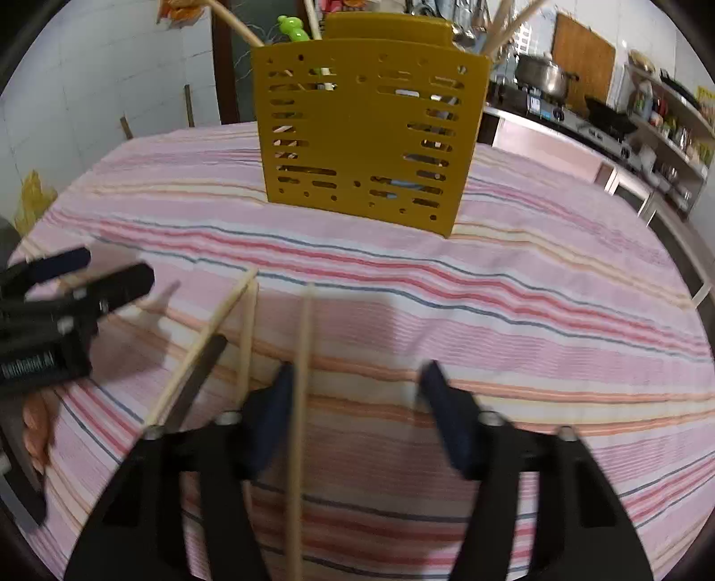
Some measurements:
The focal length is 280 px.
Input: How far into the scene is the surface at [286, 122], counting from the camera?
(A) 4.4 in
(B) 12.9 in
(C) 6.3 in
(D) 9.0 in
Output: (C) 6.3 in
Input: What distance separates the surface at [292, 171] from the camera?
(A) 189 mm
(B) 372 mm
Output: (A) 189 mm
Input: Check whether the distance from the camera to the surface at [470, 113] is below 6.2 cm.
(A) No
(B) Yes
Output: (A) No
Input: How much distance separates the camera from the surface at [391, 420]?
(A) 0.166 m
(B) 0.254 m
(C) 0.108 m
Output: (C) 0.108 m
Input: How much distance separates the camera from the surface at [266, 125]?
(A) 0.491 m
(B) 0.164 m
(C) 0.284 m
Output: (B) 0.164 m
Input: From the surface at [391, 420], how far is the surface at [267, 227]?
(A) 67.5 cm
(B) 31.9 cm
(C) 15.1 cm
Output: (C) 15.1 cm
